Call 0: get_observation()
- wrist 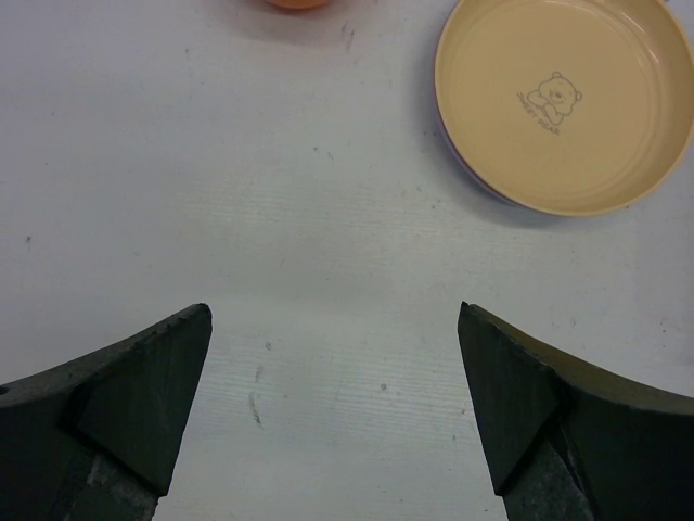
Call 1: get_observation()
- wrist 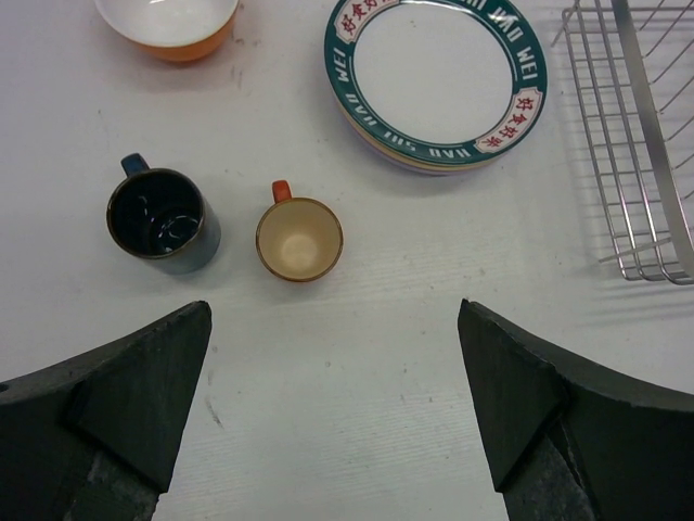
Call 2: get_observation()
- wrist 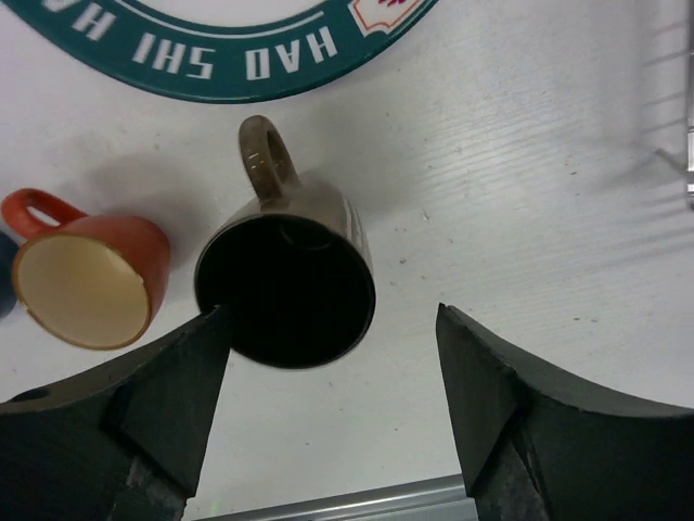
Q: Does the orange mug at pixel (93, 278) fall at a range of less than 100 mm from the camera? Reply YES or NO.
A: NO.
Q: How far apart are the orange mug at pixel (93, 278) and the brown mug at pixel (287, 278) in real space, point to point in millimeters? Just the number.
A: 89
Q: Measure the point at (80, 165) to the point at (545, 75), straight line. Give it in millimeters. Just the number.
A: 238
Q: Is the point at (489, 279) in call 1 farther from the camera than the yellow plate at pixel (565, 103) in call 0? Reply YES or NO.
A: YES.
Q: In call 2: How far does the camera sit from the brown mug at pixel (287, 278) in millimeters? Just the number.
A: 207
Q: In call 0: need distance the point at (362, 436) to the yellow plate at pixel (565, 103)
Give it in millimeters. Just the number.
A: 304
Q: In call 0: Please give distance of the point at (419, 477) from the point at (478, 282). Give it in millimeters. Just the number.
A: 155
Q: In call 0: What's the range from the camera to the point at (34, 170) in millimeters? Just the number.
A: 311
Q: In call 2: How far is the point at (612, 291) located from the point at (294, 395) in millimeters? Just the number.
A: 210
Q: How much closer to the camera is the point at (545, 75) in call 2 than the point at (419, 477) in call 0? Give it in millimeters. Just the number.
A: 126
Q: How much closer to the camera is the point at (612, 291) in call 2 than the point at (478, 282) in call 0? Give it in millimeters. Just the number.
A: 88
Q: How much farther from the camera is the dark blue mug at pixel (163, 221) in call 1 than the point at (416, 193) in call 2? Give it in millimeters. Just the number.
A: 121
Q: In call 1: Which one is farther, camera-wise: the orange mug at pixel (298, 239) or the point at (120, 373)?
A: orange mug at pixel (298, 239)
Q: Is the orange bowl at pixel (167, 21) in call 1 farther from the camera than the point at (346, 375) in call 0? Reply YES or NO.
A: YES.
